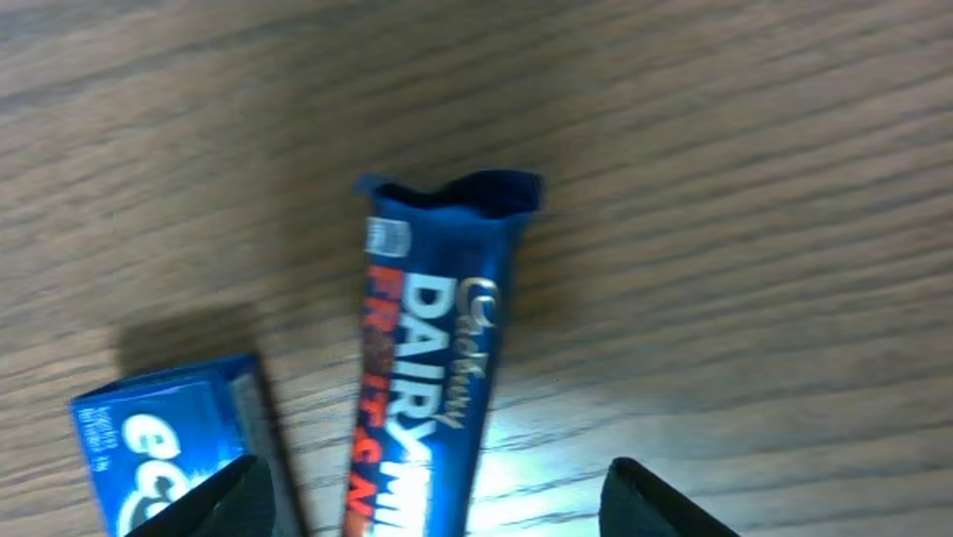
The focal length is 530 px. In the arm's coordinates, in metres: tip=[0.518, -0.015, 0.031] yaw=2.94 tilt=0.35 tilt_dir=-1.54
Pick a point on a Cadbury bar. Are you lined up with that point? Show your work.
Cadbury bar: at (445, 232)
Going straight down, the gripper lands at: (435, 446)
Gap right in the picture: about 0.001 m
Gap up in the picture: about 0.045 m
Picture right, in the arm's axes = (cos(yaw), sin(yaw)) = (cos(2.94), sin(2.94)) = (-0.980, 0.200)
Picture up, in the arm's axes = (-sin(yaw), cos(yaw)) = (-0.200, -0.980)
Move = gap right * picture right + gap up * picture up = 0.001 * (-0.980, 0.200) + 0.045 * (-0.200, -0.980) = (-0.010, -0.044) m
Goal = tip + move = (0.518, -0.015) + (-0.010, -0.044) = (0.508, -0.059) m
Length of the move = sqrt((-0.010)^2 + (-0.044)^2) = 0.045 m
Lined up (within 0.02 m)? 0.045 >= 0.02, so no
